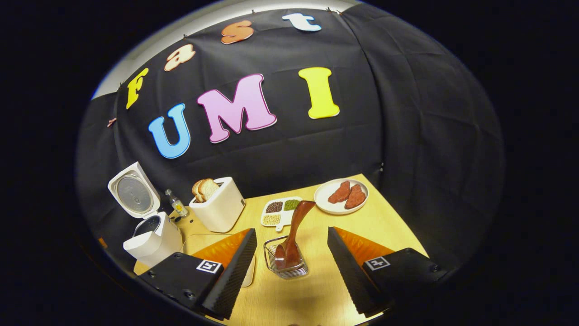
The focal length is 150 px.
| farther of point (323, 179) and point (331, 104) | point (323, 179) |
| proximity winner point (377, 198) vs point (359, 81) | point (377, 198) |
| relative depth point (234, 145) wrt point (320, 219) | 9.2 in |
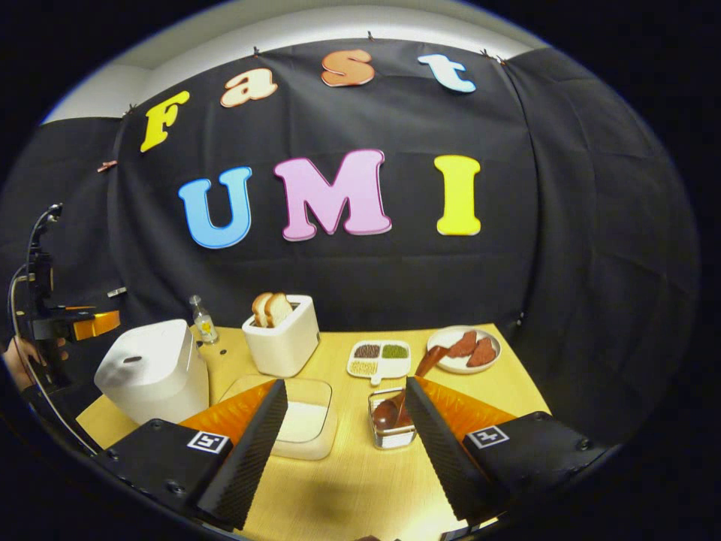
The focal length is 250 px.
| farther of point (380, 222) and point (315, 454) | point (380, 222) |
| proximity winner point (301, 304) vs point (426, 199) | point (301, 304) |
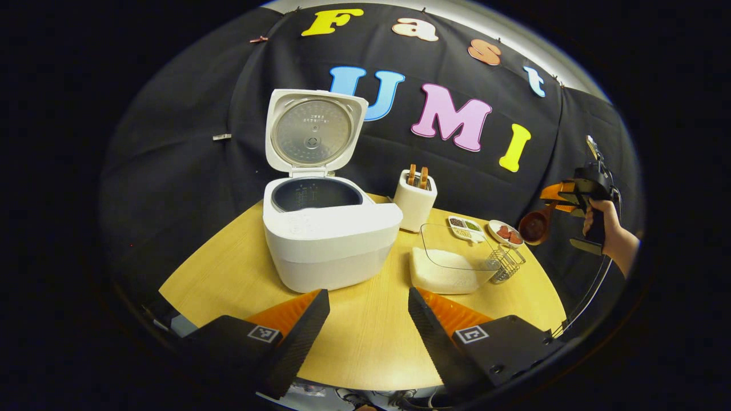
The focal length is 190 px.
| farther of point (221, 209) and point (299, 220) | point (221, 209) |
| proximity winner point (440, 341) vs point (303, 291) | point (440, 341) |
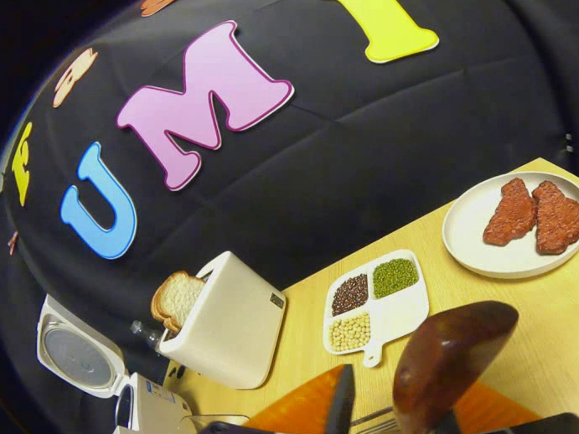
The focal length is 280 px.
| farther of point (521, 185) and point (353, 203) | point (353, 203) |
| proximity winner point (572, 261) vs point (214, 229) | point (572, 261) |
